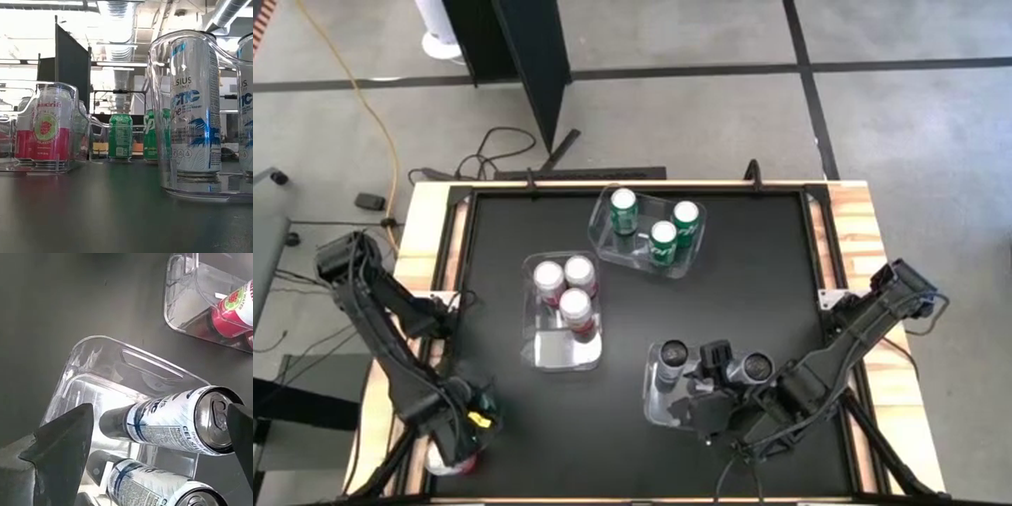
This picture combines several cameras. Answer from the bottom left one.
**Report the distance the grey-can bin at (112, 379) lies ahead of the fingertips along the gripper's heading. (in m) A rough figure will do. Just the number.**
0.21

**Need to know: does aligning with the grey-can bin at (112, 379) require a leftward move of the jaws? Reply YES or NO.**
YES

